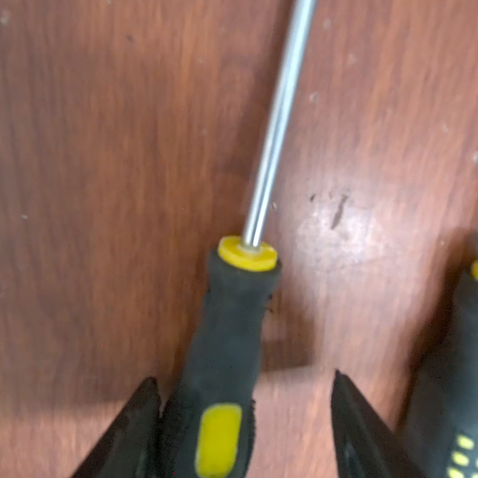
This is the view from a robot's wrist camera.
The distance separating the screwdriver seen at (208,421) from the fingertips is 0.8 inches.
